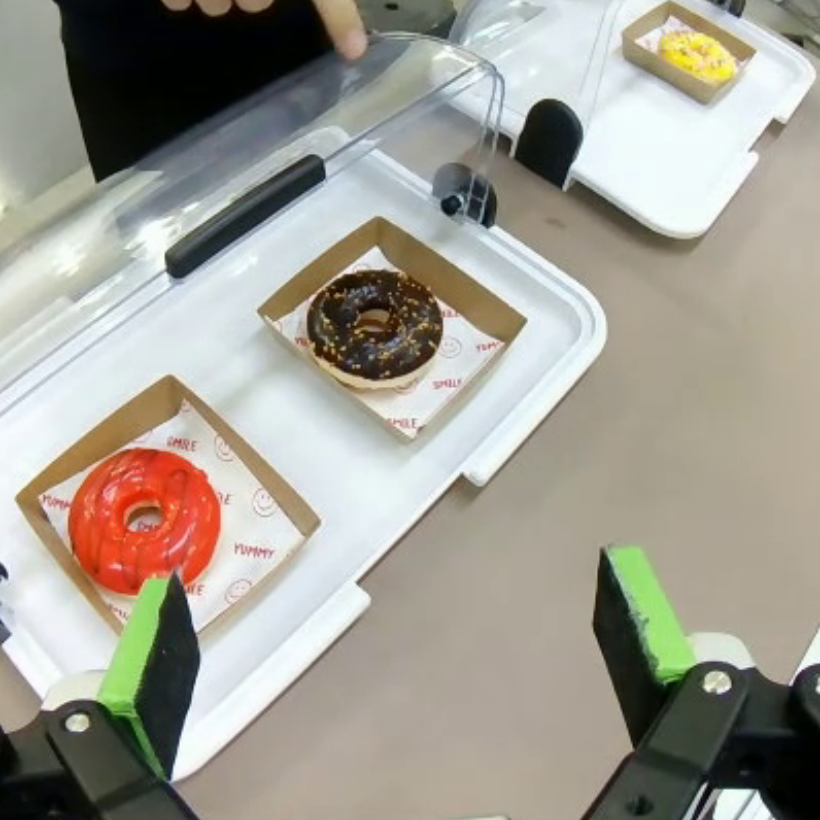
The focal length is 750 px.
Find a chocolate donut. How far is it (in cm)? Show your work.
Position in the image: (373, 320)
Opposite edges: (308, 329), (441, 329)
Apparent size = 441 - 308 = 133 px
True size ≈ 9.0 cm
Distance from the camera = focal length · true size / apparent size = 750 · 9.0 / 133 = 50.8 cm
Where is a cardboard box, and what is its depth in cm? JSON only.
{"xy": [703, 91], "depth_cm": 71.5}
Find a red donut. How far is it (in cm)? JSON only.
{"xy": [118, 555], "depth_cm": 39.5}
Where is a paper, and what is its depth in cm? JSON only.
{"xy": [256, 540], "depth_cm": 44.1}
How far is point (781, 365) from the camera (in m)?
0.55
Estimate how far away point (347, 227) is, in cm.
58.6
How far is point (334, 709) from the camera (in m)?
0.40
